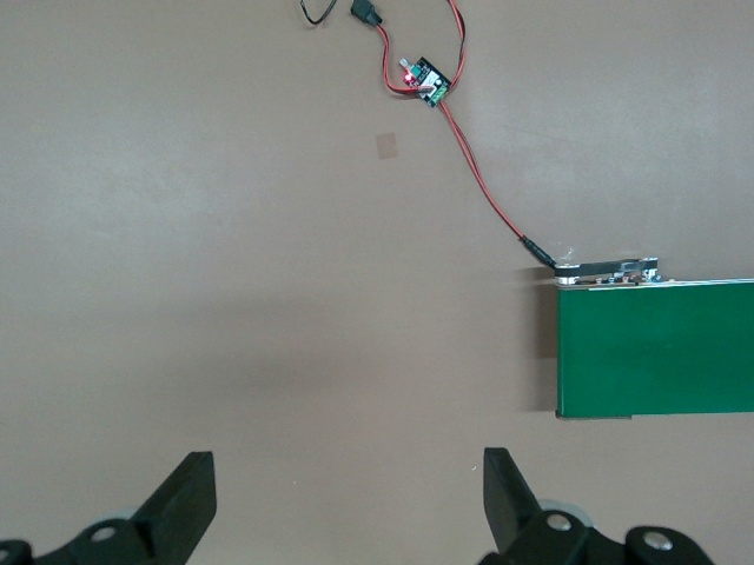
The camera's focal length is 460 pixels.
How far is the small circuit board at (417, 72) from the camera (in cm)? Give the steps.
Real size ≈ 6.5 cm
Endpoints: (404, 59), (442, 97)
Size in the image = √((442 - 404)² + (97 - 59)²) = 54 px
Distance from the camera = focal length × real size / size in the image = 460 × 6.5 / 54 = 55.4 cm
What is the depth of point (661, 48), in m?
0.517
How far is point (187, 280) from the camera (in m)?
0.603
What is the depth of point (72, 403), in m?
0.644
